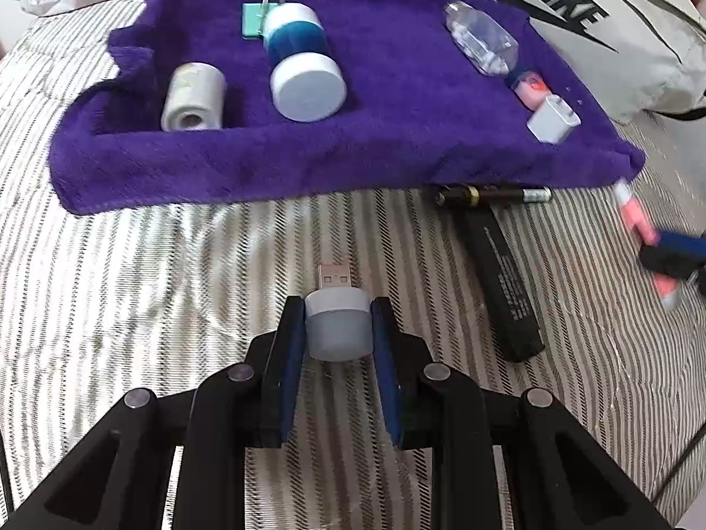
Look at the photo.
Q1. I want the one farther from the camera, the white charger near (336,309) or the white roll near (194,103). Return JSON.
A1. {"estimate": "white roll"}

Q2. the white charger near (336,309) how wide
[millimeters] Return JSON.
A2. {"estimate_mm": 21}

Q3. Please determine how far apart the white charger near (336,309) and the purple towel near (383,22) are. [millimeters] Return JSON.
A3. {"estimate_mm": 244}

